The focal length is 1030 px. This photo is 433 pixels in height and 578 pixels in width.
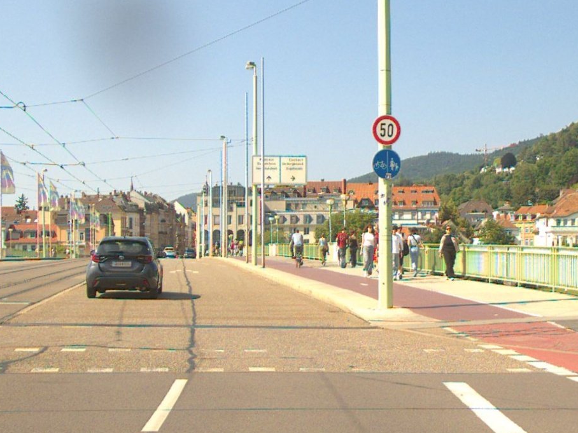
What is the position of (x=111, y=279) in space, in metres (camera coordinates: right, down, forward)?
(-4.20, 1.43, 24.49)

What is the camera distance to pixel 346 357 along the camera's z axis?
12.8 m

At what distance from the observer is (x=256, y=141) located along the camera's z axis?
57.2 metres

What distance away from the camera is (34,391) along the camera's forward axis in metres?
10.1

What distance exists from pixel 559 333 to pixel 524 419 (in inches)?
295

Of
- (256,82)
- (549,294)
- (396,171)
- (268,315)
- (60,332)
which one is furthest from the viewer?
(256,82)

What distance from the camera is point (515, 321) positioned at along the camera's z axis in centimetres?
1732

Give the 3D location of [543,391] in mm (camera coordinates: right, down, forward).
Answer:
(2566, 1691, 10278)

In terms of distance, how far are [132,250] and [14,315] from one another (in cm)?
635

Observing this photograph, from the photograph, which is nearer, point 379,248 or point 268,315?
point 268,315

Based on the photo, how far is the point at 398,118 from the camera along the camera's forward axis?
820 inches

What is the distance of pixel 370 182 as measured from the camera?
20.8 m

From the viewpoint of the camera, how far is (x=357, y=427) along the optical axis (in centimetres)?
834

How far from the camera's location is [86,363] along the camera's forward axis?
40.0 ft

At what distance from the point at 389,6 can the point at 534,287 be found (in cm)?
765

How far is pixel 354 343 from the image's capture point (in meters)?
14.7

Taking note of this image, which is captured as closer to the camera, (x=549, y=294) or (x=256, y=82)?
(x=549, y=294)

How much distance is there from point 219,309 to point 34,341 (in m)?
6.60

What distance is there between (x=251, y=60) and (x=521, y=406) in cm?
4863

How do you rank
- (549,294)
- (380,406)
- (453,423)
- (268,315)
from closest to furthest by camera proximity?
1. (453,423)
2. (380,406)
3. (268,315)
4. (549,294)

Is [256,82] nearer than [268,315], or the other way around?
[268,315]

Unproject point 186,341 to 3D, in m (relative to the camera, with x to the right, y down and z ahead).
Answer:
(-1.45, 1.69, 14.57)

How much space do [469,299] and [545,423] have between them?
13001 mm
